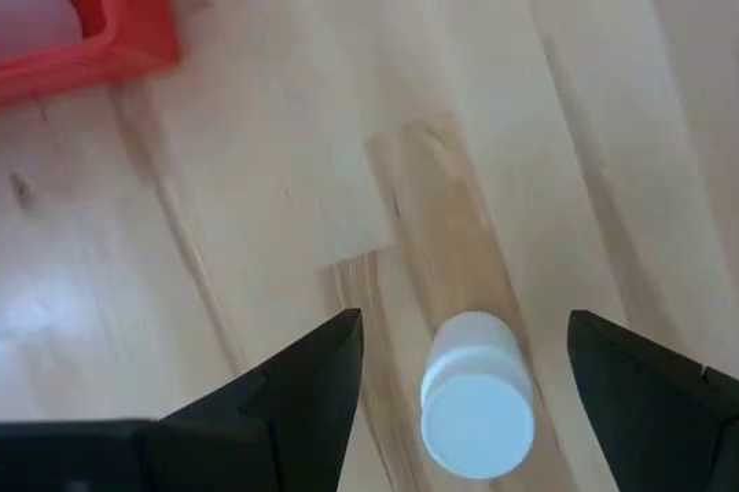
How far apart sideways are the gripper tips and the bottle at 30,26, and in what direction, in centimetres?
Answer: 18.2 to the left
From the tips of the fingers, how far forward along the approach axis is the bottle at 30,26, in centimetres? Digits only.
Answer: 11.6
Looking at the image, how far left or right of the fingertips is the red basket at 128,47, in centimetres?
Answer: 12.4 to the left
what's the forward distance to the red basket at 128,47 from the fingertips along the gripper's pointing direction
Report lengths in centimetres. Digits only.
Answer: 8.7
